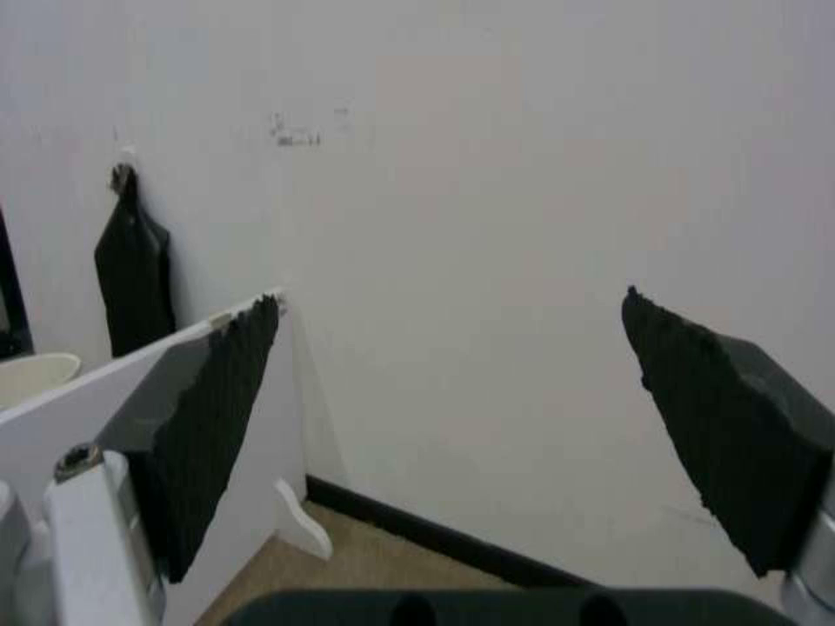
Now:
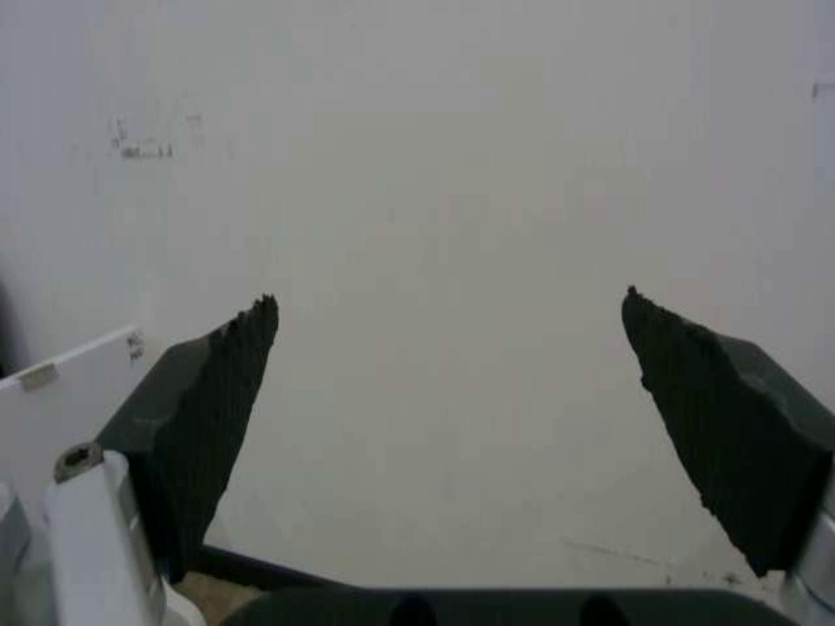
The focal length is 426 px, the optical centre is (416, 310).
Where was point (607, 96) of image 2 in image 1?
[738, 89]
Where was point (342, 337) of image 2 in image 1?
[461, 307]
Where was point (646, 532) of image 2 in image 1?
hidden
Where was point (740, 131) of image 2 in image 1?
out of view
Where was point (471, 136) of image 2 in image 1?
[596, 128]
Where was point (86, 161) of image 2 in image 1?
[247, 148]
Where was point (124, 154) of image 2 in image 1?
[279, 141]
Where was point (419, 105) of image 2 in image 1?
[547, 99]
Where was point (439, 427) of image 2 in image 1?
[548, 393]
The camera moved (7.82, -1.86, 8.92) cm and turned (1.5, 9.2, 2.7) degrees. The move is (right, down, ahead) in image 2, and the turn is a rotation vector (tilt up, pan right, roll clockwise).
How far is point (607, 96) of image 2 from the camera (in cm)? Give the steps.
In image 1: (738, 89)
Lens distortion: small, but non-square pixels can throw off triangulation
Depth ≈ 51.5 cm
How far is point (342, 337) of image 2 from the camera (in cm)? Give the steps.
In image 1: (461, 307)
Lens distortion: small
With the camera's turn undone = (461, 307) rotated by (-1.5, -9.2, -2.7) degrees = (393, 318)
Parallax in x = 393 − 342 = 51 px
Pixels from centre = 393 − 416 = -23 px
Depth = (focal length × move right − pixels from centre × move ahead) / parallax = (426 × 7.82 − (-23) × 8.92) / 51 = (3331.32 − (-205.16)) / 51 = 3536.48 / 51 = 69.3 cm
